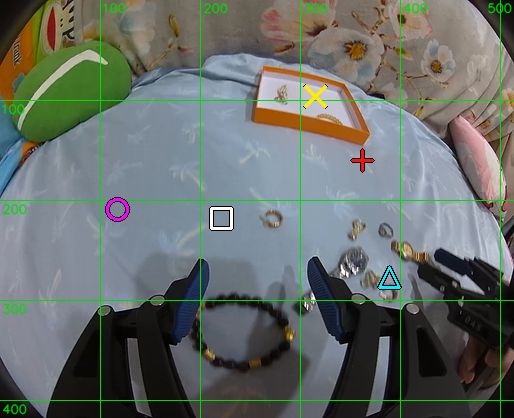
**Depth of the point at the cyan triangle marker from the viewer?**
15.4 centimetres, roughly.

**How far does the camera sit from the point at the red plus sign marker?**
Its depth is about 27.9 centimetres.

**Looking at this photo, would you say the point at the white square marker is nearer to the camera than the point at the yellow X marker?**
Yes.

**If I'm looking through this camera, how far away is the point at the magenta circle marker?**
Approximately 16.1 centimetres.

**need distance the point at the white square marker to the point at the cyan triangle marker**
Best guess: 17.3 centimetres.

